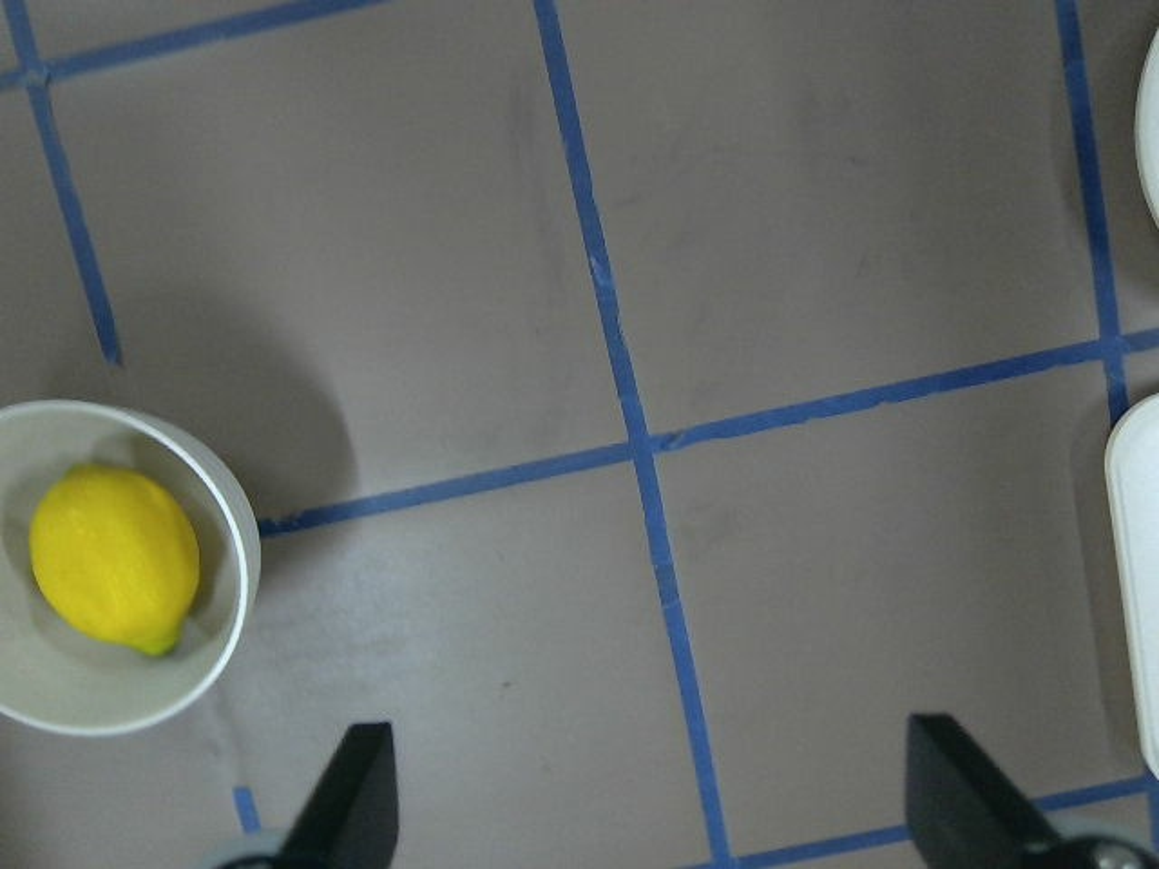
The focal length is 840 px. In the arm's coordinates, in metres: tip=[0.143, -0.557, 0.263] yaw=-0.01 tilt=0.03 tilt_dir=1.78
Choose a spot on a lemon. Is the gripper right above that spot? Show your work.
Lemon: pixel (111, 538)
Going straight down, the gripper lands at: (611, 503)
Error right in the picture: about -0.223 m
Error up in the picture: about -0.002 m
Picture right, in the arm's axes = (cos(yaw), sin(yaw)) = (cos(-0.01), sin(-0.01)) = (1.000, -0.010)
Picture up, in the arm's axes = (-sin(yaw), cos(yaw)) = (0.010, 1.000)
Move = error right * picture right + error up * picture up = -0.223 * (1.000, -0.010) + (-0.002) * (0.010, 1.000) = (-0.223, 0.000) m
Target = tip + move = (0.143, -0.557) + (-0.223, 0.000) = (-0.080, -0.557) m
Length of the move = sqrt((-0.223)^2 + 0.000^2) = 0.223 m
Lined up (within 0.02 m)? 0.223 >= 0.02, so no
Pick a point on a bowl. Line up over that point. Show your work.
Bowl: pixel (69, 683)
Going straight down, the gripper lands at: (611, 503)
Error right in the picture: about -0.255 m
Error up in the picture: about -0.074 m
Picture right, in the arm's axes = (cos(yaw), sin(yaw)) = (cos(-0.01), sin(-0.01)) = (1.000, -0.010)
Picture up, in the arm's axes = (-sin(yaw), cos(yaw)) = (0.010, 1.000)
Move = error right * picture right + error up * picture up = -0.255 * (1.000, -0.010) + (-0.074) * (0.010, 1.000) = (-0.256, -0.071) m
Target = tip + move = (0.143, -0.557) + (-0.256, -0.071) = (-0.113, -0.628) m
Length of the move = sqrt((-0.256)^2 + (-0.071)^2) = 0.266 m
Lined up to begin with (within 0.02 m)? 0.266 >= 0.02, so no
